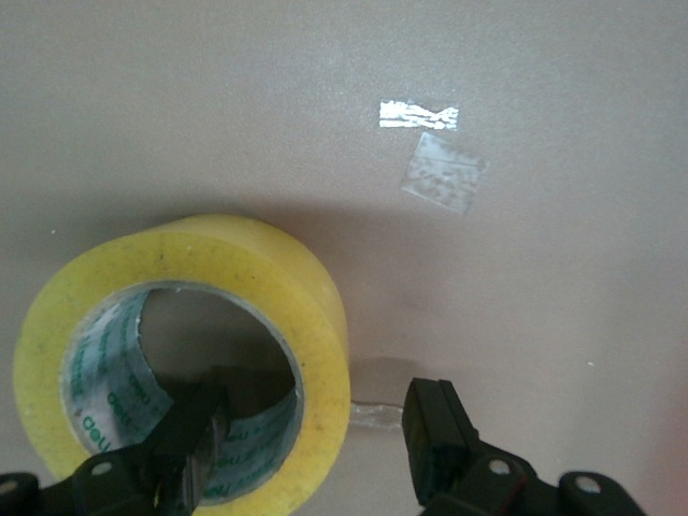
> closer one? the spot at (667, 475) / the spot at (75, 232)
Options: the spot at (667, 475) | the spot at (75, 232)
the spot at (75, 232)
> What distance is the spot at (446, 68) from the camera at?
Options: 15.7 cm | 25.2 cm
15.7 cm
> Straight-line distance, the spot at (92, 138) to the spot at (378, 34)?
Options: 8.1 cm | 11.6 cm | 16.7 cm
11.6 cm
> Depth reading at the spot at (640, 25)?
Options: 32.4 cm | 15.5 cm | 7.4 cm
15.5 cm
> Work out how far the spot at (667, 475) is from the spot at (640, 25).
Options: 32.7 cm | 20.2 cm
20.2 cm
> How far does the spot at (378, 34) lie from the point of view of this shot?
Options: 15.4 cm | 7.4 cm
15.4 cm
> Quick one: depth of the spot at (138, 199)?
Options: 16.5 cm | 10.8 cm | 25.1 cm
16.5 cm
